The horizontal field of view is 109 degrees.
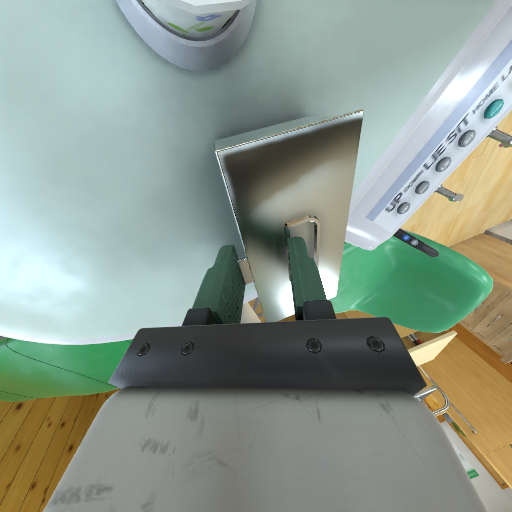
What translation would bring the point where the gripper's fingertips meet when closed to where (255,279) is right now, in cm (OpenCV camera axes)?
(-0.7, 1.3, 0.4)

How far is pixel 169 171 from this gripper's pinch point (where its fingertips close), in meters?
0.099

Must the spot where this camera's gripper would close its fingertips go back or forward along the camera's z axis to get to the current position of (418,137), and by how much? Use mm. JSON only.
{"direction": "forward", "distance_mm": 45}

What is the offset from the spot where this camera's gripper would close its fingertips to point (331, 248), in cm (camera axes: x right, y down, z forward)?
(5.4, -1.0, 1.1)

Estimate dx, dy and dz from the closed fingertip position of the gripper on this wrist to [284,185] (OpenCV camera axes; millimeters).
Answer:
(10, -43, -31)

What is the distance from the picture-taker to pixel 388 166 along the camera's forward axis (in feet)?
0.614

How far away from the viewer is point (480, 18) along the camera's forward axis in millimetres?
128

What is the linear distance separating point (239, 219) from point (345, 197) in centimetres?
7.2

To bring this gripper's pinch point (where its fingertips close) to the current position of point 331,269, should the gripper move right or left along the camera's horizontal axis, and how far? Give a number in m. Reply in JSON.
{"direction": "right", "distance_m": 0.060}

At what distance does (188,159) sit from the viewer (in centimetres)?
13.4

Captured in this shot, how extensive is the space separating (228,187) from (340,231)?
0.296 feet

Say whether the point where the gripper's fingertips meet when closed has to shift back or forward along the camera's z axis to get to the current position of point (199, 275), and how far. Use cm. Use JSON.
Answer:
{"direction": "forward", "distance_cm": 6.9}

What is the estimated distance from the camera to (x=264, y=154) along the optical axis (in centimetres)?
8.8

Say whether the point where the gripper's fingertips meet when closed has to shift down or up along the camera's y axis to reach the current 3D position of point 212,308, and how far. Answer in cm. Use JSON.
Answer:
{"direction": "down", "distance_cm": 2.0}

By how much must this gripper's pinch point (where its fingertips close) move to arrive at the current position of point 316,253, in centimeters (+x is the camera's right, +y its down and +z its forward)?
(3.9, -0.6, 0.3)

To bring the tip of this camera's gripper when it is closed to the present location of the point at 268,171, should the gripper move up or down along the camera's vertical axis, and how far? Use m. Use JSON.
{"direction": "up", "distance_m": 0.048}

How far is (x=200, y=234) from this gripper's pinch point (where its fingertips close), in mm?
76

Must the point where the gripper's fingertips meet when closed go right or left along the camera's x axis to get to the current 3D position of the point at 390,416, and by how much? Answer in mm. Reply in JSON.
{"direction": "right", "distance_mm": 25}

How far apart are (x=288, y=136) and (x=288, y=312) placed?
0.144m

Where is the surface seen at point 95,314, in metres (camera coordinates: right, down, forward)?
(-0.175, 0.064, 0.197)
